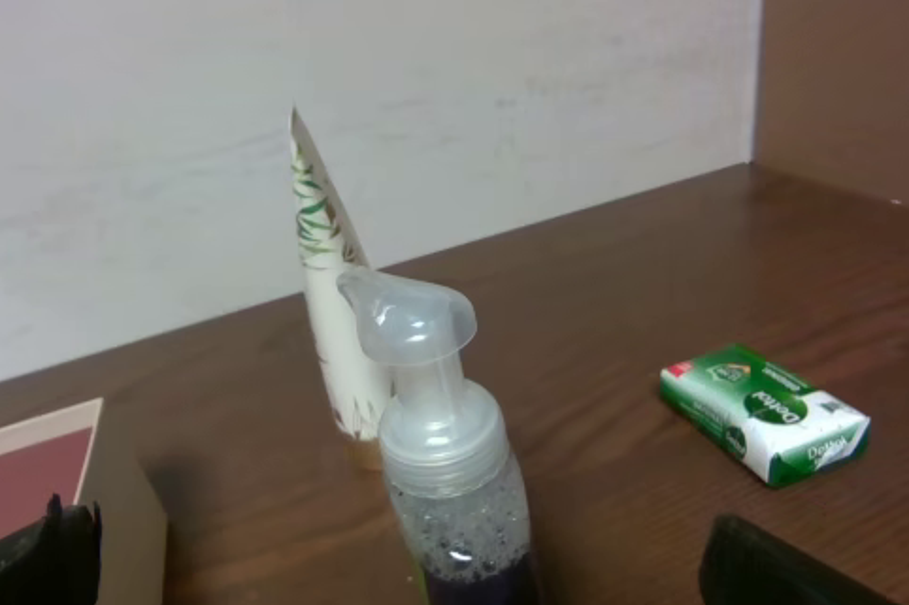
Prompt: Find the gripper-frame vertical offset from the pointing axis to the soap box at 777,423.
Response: Down by 9.2 cm

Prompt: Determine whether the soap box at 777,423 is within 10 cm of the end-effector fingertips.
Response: No

